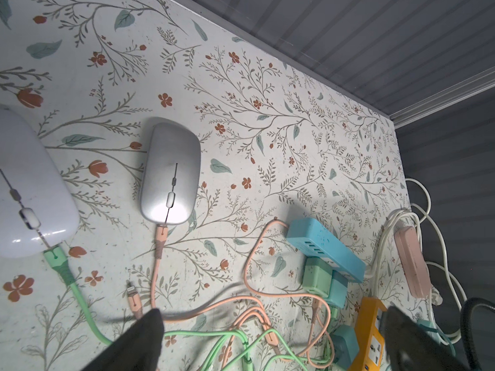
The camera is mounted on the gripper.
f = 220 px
Question: Determine which is closer to the fingertips between the white mouse seen at x=14, y=203 and the orange power strip seen at x=363, y=369.
Answer: The white mouse

Question: 74 mm forward along the gripper axis — would that still leave it short of the grey mouse seen at x=173, y=162?
Answer: Yes

Question: Sideways move to line up with the grey mouse seen at x=173, y=162, please.
Answer: Left by 106 mm

Question: Compute the up-down displacement of the grey mouse seen at x=173, y=162 from the gripper's pointing axis in the gripper frame.
Answer: Up by 6 mm

